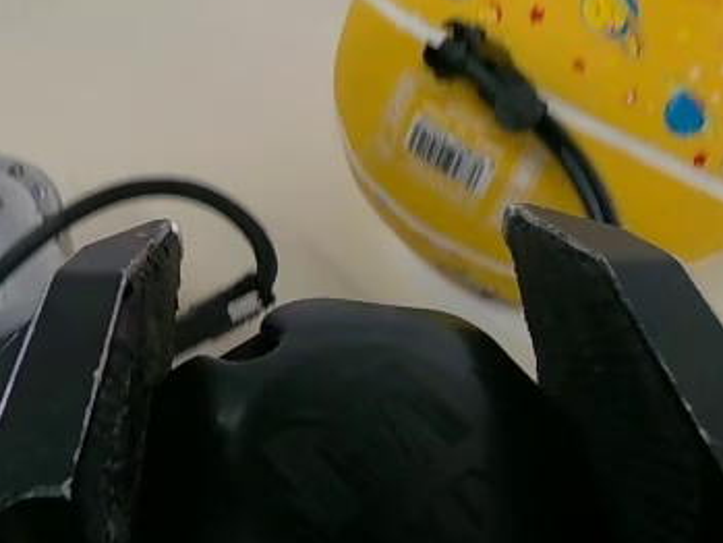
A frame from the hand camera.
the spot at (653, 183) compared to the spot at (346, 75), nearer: the spot at (653, 183)
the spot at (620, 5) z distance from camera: 23.9 cm
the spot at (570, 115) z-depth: 24.2 cm
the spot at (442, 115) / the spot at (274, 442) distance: 19.9 cm
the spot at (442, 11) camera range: 25.3 cm
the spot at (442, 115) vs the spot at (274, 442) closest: the spot at (274, 442)
